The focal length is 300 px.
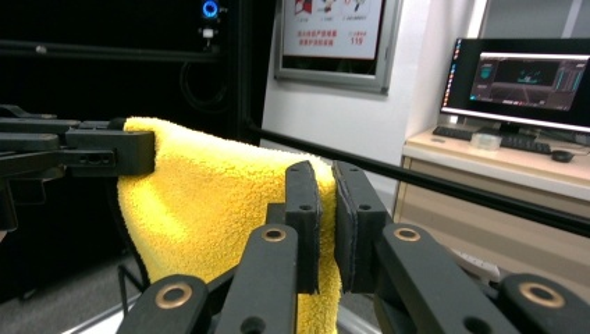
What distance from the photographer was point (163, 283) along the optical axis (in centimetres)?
5.8

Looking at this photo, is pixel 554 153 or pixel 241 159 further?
pixel 554 153

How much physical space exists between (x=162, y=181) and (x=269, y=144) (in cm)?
156.1

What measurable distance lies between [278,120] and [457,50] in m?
0.938

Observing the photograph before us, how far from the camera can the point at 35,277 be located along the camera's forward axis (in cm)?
124.9

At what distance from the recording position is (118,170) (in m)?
0.163

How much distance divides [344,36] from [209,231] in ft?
4.309

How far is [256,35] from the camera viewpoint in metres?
1.386

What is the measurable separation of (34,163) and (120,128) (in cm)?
4.2

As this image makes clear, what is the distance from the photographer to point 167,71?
1289 mm

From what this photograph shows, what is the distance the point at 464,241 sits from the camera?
48.59 inches

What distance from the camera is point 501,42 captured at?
1.321 metres

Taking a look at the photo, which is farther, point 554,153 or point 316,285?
point 554,153

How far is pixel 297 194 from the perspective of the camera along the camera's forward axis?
88 millimetres

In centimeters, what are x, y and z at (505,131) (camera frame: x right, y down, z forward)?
(101.7, -17.0, 144.3)

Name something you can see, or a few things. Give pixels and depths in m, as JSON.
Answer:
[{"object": "towel", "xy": [209, 202], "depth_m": 0.159}]

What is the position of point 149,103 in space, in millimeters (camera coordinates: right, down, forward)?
(-613, -267, 1276)

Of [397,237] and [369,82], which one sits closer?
[397,237]
